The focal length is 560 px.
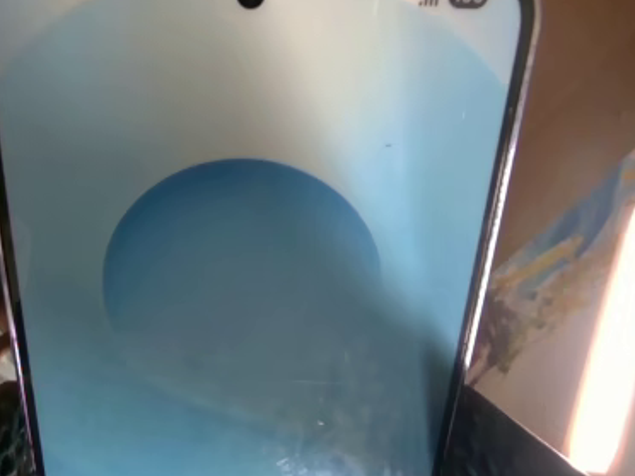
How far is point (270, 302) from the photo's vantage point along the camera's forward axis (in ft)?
0.272

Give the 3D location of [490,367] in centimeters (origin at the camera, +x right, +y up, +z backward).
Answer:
(73.9, -56.0, -255.4)

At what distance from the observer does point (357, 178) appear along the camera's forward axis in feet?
0.253

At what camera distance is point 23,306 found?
79 millimetres

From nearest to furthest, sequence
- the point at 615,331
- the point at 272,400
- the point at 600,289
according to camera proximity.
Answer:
the point at 272,400
the point at 615,331
the point at 600,289

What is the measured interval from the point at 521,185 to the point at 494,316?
1.640 m

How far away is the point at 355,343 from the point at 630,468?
2079 millimetres

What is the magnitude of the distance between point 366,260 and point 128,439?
0.161ft

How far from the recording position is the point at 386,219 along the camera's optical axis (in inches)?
3.14

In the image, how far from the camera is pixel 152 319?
82 mm

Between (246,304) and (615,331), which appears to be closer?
(246,304)

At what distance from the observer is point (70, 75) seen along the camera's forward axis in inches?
2.65

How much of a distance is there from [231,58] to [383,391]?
0.183ft

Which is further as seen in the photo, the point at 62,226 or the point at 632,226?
the point at 632,226

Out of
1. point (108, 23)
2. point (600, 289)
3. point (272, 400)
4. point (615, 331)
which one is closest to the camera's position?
point (108, 23)

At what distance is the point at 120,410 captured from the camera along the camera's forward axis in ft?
0.286

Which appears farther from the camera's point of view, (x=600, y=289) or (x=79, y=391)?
(x=600, y=289)

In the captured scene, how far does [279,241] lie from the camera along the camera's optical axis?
7.9cm

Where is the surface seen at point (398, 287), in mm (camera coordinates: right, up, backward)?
(12, -7, -84)

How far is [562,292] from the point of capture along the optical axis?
2.352 m

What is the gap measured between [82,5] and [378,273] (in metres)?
0.054

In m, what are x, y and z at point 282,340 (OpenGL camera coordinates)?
(-0.006, -0.016, -0.086)
